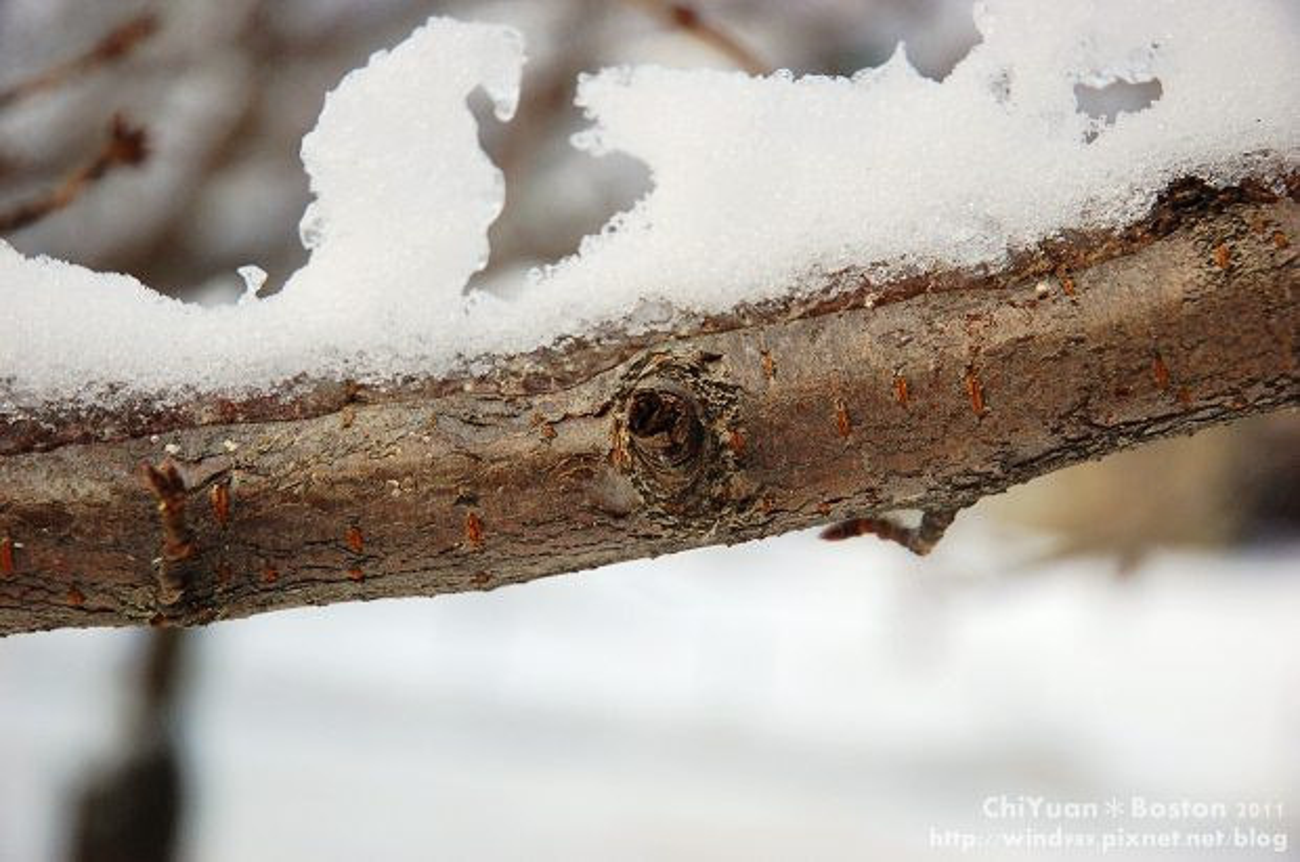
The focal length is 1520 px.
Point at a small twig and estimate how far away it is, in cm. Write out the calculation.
Pixel: (896, 531)
Opposite edges: (822, 531), (946, 529)
Span in pixels = √((946 - 822)² + (531 - 529)²) = 124 px
Real span ≈ 2.0 cm
Distance = focal length · real span / span in pixels = 1520 · 2.0 / 124 = 24.5 cm
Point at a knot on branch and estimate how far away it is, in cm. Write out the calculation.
Pixel: (678, 435)
Opposite edges: (667, 355), (686, 514)
Span in pixels = √((686 - 667)² + (514 - 355)²) = 160 px
Real span ≈ 2.2 cm
Distance = focal length · real span / span in pixels = 1520 · 2.2 / 160 = 20.9 cm
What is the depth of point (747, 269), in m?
0.22
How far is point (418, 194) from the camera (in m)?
0.24
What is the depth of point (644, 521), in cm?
22.2
